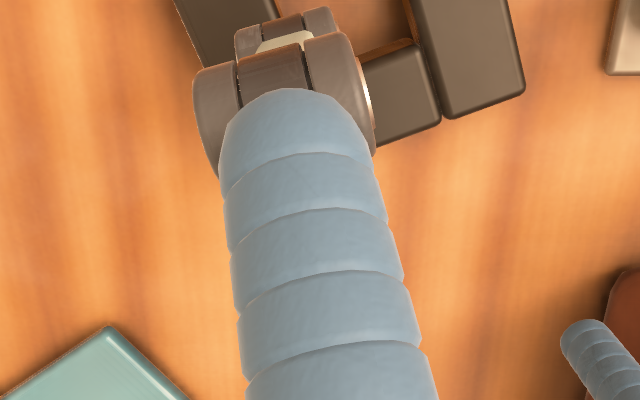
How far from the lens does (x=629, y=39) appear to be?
0.17m

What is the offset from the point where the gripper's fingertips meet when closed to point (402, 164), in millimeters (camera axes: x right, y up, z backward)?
(14, 39, -18)

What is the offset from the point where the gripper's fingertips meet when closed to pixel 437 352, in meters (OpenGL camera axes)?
(0.032, -0.032, -0.050)

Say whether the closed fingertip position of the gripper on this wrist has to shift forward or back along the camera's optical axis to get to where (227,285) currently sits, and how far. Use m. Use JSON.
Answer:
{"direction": "forward", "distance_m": 0.034}

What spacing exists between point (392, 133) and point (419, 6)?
1.41 inches

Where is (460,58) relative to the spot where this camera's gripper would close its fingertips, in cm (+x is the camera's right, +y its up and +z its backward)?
(2.5, 6.7, 1.3)

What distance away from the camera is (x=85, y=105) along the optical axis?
17.9 centimetres

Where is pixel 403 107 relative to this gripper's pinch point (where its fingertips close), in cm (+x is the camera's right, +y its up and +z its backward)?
(1.0, 5.4, 0.8)

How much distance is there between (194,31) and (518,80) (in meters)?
0.09

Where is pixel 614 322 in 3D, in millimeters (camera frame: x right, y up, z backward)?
(104, -43, -203)

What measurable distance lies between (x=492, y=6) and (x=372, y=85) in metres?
0.04

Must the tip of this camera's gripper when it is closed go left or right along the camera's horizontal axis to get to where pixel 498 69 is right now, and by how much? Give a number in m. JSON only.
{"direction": "right", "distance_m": 0.036}

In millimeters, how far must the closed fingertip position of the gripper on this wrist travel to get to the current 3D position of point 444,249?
45

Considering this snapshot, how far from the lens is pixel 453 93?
0.16 meters

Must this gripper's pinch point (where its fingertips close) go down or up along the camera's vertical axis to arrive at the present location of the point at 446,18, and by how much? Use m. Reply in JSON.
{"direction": "up", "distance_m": 0.077}

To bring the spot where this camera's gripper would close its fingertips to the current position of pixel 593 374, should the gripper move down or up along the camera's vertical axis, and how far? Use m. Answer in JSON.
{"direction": "down", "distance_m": 0.022}

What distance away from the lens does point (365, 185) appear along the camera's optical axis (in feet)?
0.17

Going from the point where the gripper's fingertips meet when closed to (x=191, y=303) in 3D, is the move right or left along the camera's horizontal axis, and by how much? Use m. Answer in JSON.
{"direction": "left", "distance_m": 0.061}

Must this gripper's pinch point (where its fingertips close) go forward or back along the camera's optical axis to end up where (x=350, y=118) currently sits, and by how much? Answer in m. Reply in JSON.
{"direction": "back", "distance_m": 0.115}

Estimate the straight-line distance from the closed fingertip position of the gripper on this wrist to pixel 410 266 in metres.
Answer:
0.04
